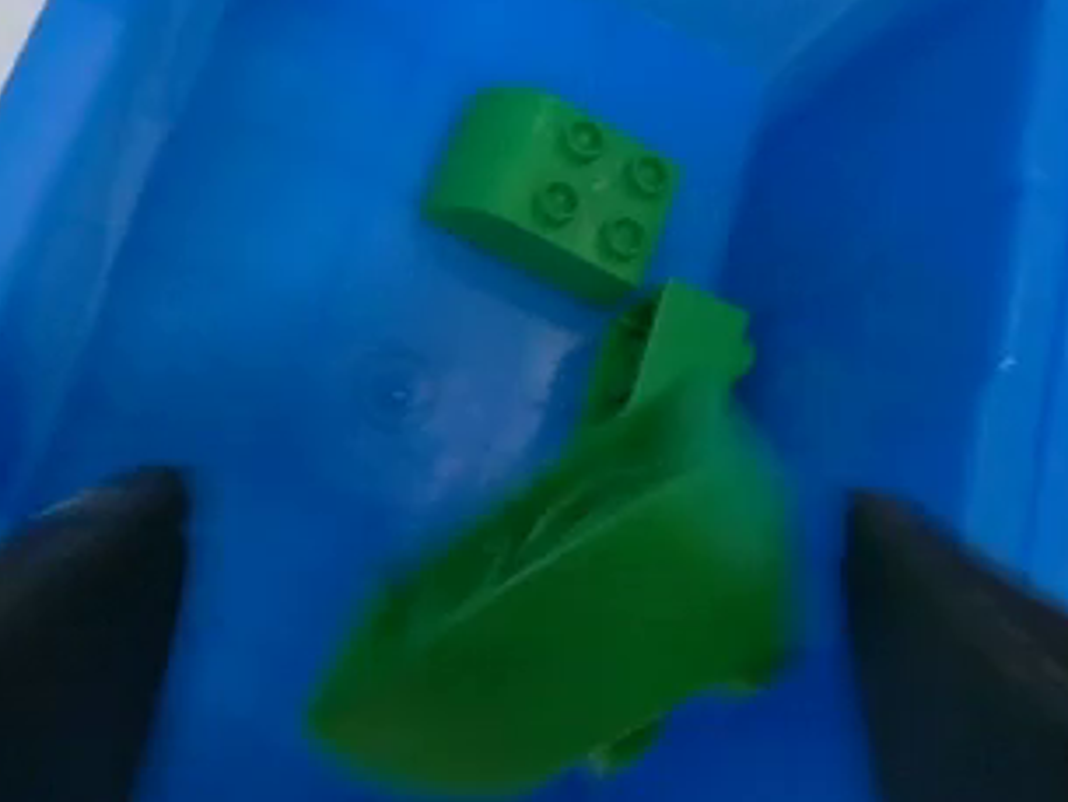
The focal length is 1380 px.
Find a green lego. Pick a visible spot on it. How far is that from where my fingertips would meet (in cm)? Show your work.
Where the fingertips would meet: pixel (503, 513), depth ≈ 14.9 cm
Green lego: pixel (541, 187), depth ≈ 28.3 cm
Ahead = object depth - fingertip depth = 28.3 - 14.9 = 13.4 cm
Right of the fingertips ≈ 0.2 cm
Down from the fingertips ≈ -5.2 cm
Straight-line distance = sqrt(ahead^2 + right^2 + down^2) = sqrt(13.4^2 + 0.2^2 + (-5.2)^2) = 14.4 cm
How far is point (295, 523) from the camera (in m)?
0.270
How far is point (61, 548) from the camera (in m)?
0.117
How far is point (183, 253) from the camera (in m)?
0.276
